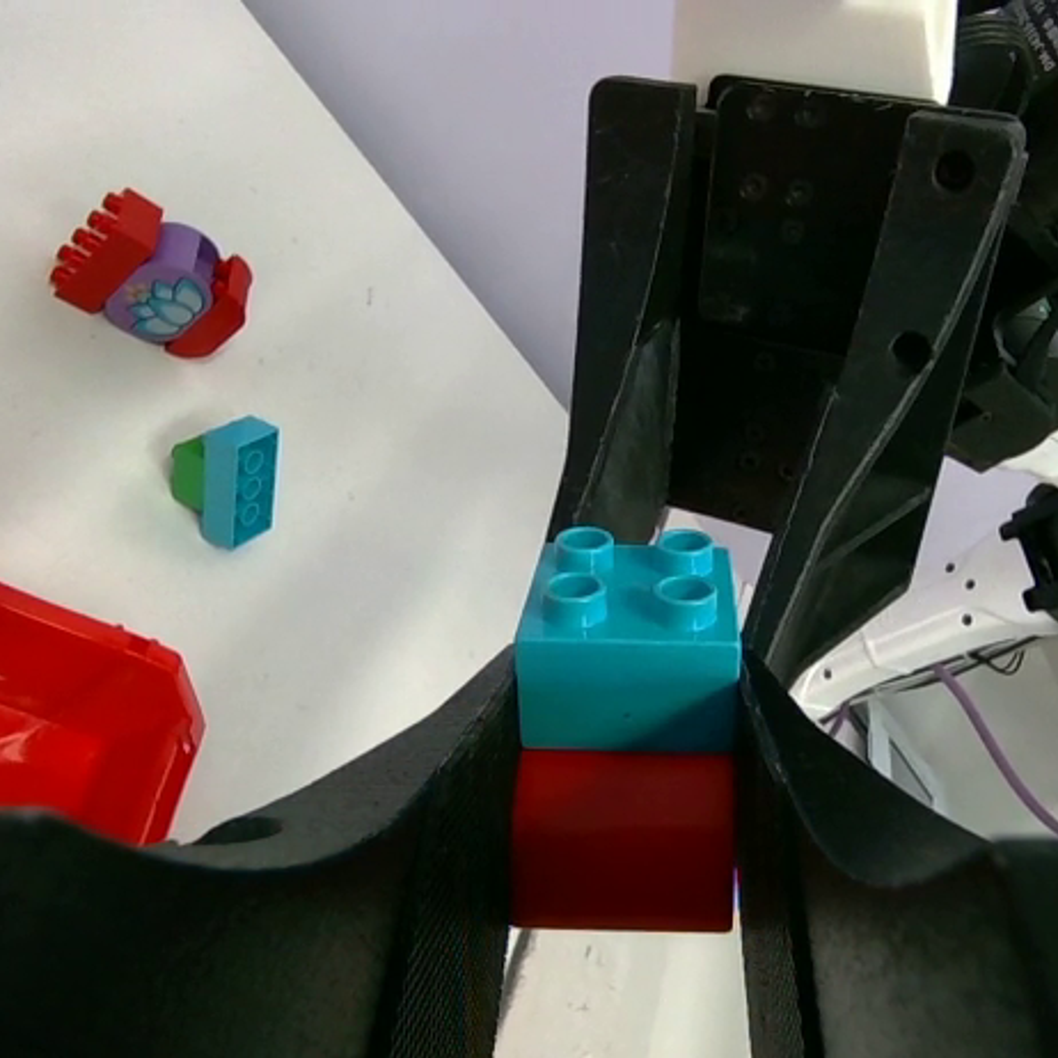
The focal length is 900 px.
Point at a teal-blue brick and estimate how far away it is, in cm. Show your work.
Pixel: (630, 628)
Opposite edges: (516, 637), (738, 642)
Size in pixels = sqrt((738 - 516)^2 + (642 - 637)^2) = 222 px
Actual size ≈ 3.0 cm
Depth = focal length * actual size / size in pixels = 900 * 3.0 / 222 = 12.2 cm
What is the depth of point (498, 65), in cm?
69.5
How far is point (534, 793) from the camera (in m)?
0.121
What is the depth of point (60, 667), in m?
0.347
